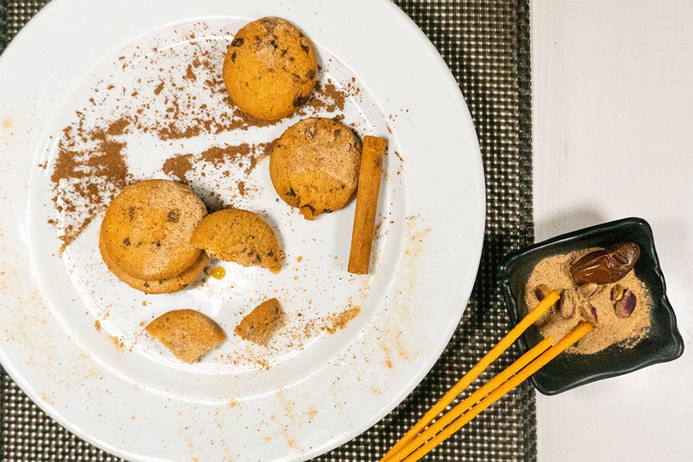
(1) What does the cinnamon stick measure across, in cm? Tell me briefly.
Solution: 1.2 centimetres or so.
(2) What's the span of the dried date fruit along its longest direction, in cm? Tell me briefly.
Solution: Estimated 4.0 centimetres.
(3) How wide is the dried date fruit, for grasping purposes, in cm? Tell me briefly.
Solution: Somewhere near 1.9 centimetres.
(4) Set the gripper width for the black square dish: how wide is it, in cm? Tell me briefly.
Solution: About 10.3 centimetres.
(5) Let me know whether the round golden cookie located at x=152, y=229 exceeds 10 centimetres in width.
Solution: no
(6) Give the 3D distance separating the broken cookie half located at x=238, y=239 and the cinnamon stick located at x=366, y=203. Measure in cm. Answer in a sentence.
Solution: I'd say 7.7 centimetres.
